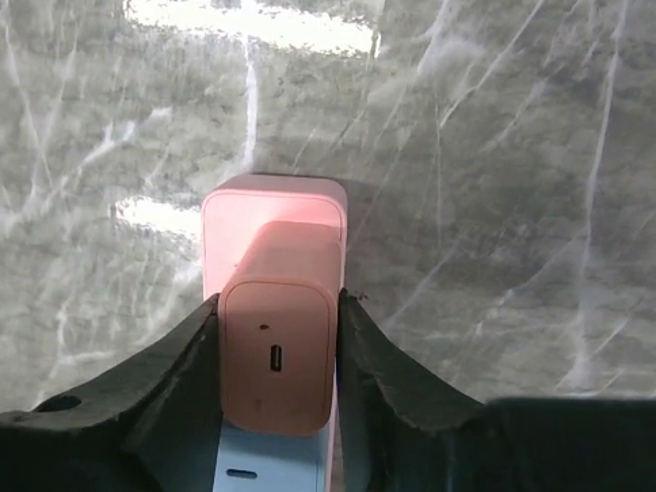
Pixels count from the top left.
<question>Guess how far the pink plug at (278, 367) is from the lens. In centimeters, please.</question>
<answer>The camera is 12.5 centimeters from the pink plug at (278, 367).</answer>
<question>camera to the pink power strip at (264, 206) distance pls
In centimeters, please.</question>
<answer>I'd estimate 15.9 centimeters.</answer>
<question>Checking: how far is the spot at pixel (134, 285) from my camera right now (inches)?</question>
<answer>8.2 inches, roughly.</answer>
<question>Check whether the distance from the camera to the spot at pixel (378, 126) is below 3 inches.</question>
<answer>No.</answer>
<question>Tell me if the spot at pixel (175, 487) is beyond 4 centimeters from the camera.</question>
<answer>Yes.</answer>
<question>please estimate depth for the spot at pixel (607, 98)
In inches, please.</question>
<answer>6.2 inches or so.</answer>
